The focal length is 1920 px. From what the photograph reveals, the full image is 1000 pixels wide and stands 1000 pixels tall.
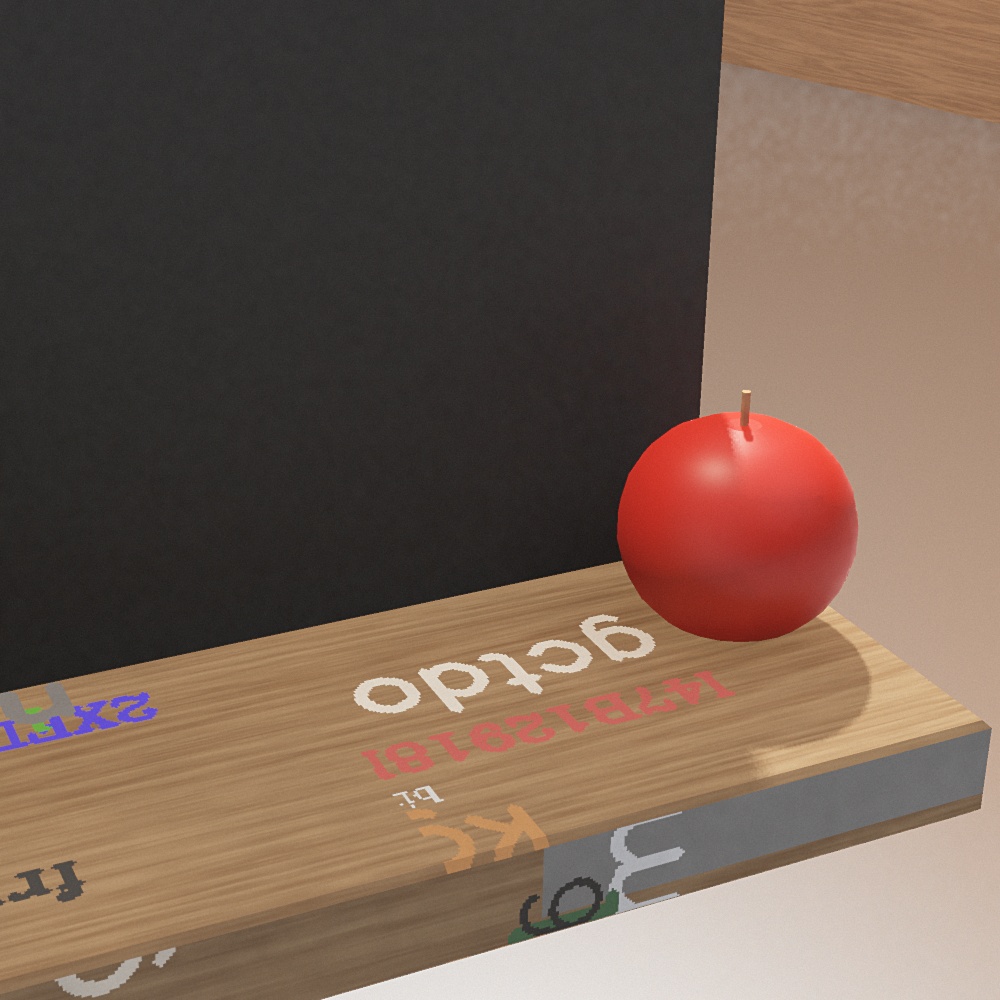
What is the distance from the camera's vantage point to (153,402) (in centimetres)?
51.6

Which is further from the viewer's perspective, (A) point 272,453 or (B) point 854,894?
(B) point 854,894

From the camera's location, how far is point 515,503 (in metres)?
0.58

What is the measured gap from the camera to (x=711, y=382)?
245.3cm

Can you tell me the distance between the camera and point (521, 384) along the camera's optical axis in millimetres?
567

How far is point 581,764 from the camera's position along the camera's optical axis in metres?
0.50

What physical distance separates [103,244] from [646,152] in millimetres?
161

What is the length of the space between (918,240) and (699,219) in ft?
8.39

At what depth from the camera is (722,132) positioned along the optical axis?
3668 mm

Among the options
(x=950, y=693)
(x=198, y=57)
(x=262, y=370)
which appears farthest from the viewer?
(x=950, y=693)

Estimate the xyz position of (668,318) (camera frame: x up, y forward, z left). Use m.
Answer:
(0.055, 0.581, -0.051)

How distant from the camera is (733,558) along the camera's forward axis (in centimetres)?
52.5

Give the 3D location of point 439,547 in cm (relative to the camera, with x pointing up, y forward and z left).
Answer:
(-1.4, 57.6, 1.8)

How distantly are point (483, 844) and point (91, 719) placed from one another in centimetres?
12.0

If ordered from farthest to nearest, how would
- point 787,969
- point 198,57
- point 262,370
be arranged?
point 787,969
point 262,370
point 198,57

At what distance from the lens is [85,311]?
49.8 cm

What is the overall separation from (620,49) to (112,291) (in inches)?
6.21

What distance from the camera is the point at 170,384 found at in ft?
1.69

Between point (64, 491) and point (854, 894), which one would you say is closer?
point (64, 491)

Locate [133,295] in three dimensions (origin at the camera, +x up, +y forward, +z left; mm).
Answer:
(53, 502, 96)

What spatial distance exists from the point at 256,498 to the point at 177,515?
2.3 cm

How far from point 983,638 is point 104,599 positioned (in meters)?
1.43

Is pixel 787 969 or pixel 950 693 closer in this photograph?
pixel 787 969
